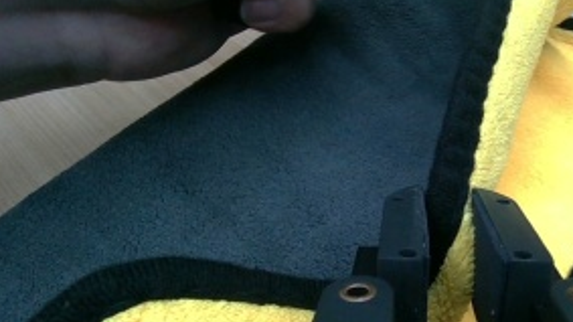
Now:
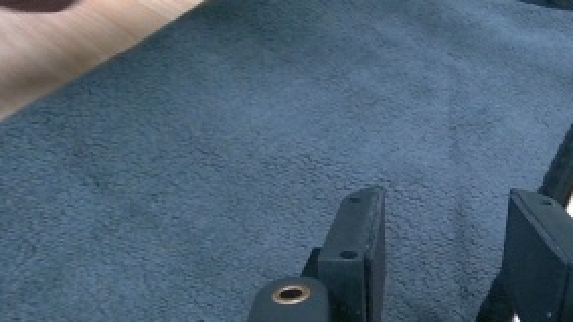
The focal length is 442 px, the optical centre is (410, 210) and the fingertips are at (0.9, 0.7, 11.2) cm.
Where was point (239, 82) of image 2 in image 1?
[310, 98]
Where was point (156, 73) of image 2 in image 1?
[234, 91]
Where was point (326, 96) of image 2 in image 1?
[388, 114]
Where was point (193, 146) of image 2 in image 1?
[269, 158]
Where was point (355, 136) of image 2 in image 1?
[415, 151]
